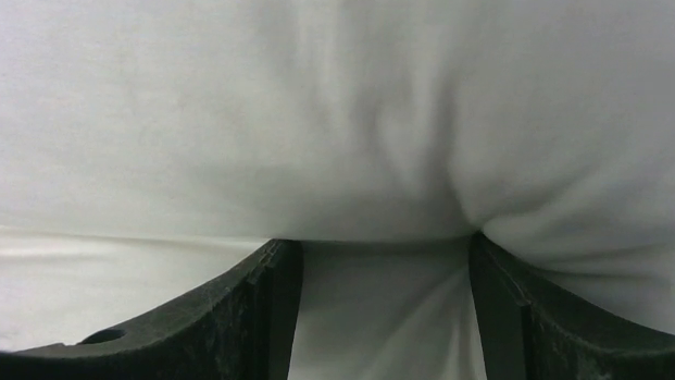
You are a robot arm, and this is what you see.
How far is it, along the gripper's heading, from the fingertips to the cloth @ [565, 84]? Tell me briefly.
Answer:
Approximately 14 mm.
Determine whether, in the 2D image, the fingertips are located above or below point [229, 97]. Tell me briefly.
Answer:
The fingertips appear below point [229, 97] in the 2D image.
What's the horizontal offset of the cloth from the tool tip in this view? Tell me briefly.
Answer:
Looks like 46 mm to the right.
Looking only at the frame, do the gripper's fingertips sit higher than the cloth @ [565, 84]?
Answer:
No.
